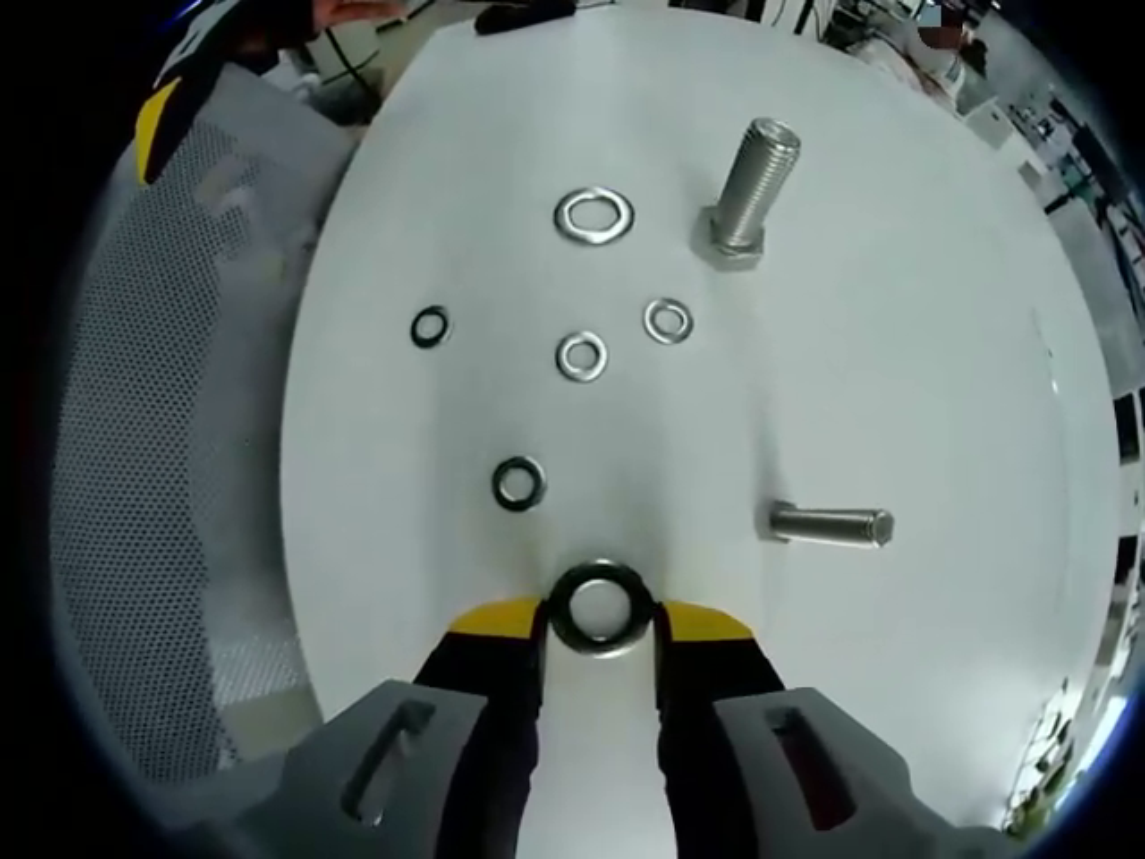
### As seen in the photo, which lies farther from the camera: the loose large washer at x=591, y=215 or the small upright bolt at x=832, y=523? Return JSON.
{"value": "loose large washer"}

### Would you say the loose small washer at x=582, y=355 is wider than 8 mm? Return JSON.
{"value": true}

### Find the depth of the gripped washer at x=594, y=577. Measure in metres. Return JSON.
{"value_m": 0.124}

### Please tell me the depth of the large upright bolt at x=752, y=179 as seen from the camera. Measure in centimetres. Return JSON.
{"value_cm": 10.4}

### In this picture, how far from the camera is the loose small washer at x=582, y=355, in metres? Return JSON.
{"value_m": 0.139}

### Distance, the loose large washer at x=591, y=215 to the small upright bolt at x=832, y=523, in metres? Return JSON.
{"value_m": 0.154}

